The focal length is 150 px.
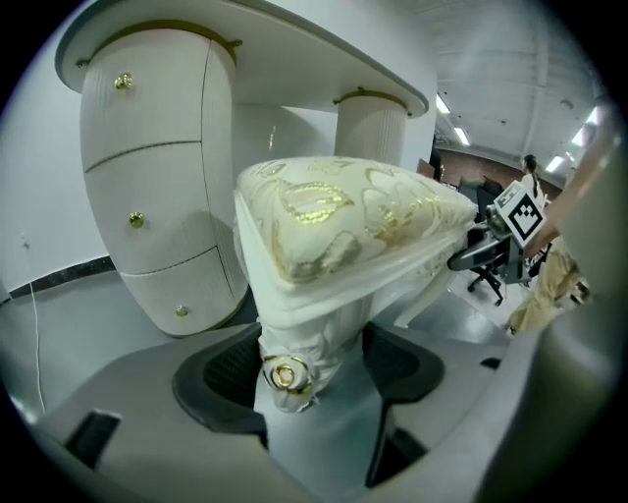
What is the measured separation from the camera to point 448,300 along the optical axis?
1.789 ft

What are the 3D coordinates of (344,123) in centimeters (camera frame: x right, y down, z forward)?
(12.0, -49.6, 46.0)

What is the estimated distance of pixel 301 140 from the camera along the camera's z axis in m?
0.73

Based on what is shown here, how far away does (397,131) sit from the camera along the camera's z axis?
1.353ft

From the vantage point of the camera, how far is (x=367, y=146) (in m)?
0.45

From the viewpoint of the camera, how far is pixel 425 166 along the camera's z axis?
1336mm

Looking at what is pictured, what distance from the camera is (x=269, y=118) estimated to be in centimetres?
59.7

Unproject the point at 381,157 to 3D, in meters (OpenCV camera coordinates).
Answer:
(0.243, -0.339, 0.455)

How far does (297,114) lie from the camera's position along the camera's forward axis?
64.5 cm

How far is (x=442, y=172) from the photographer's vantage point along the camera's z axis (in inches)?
106.06
